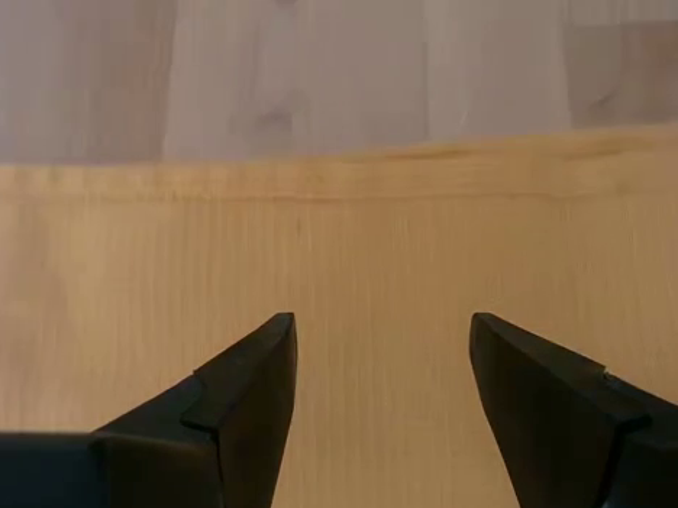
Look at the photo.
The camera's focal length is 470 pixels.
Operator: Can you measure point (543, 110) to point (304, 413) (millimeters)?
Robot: about 120 mm
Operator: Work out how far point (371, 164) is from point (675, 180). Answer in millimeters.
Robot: about 92 mm
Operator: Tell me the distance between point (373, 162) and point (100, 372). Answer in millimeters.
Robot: about 108 mm
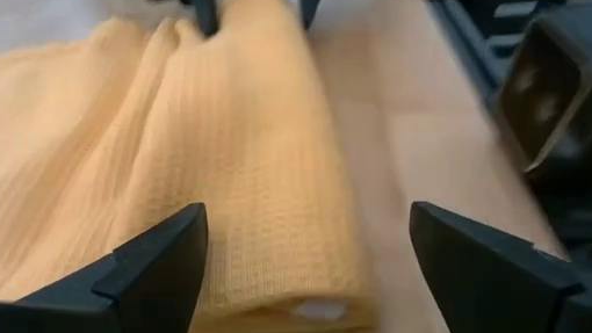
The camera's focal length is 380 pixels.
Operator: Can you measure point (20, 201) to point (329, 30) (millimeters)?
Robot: about 208 mm
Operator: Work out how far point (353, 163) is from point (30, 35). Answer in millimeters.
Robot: about 322 mm
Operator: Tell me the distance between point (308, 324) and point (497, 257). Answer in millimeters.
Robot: about 59 mm
